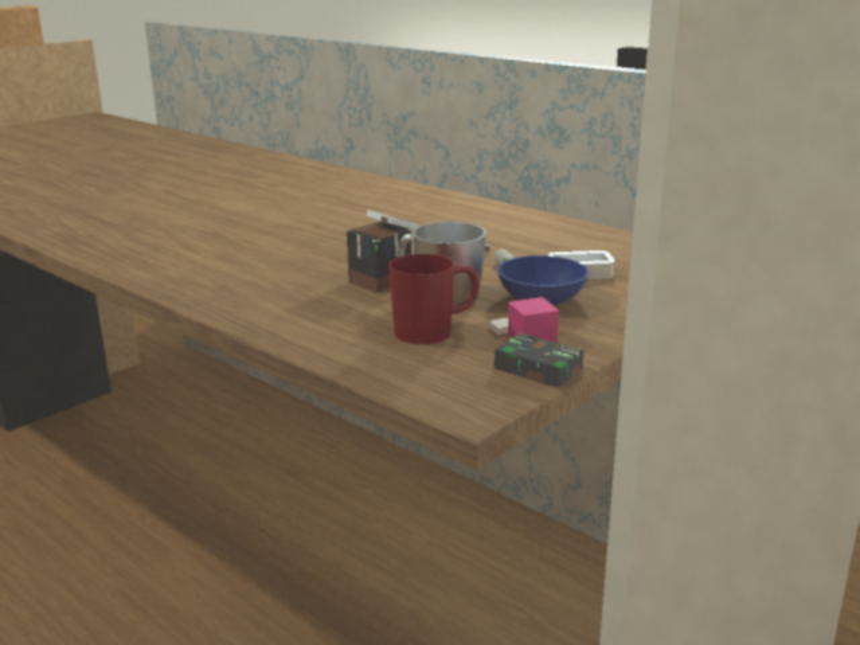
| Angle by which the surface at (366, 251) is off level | 90 deg |
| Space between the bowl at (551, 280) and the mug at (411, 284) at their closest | 5.0 centimetres |
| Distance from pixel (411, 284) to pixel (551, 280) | 25.7 centimetres |
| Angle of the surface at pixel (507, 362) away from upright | 0 deg |
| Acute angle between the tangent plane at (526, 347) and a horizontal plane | 0 deg |
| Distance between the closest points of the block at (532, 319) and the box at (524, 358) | 0.5 centimetres |
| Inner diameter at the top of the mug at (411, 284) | 7.1 centimetres |
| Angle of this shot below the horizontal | 23 deg |
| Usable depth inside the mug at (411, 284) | 8.2 centimetres |
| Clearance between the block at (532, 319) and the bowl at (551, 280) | 4.4 centimetres |
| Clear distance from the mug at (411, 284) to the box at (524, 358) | 8.5 centimetres |
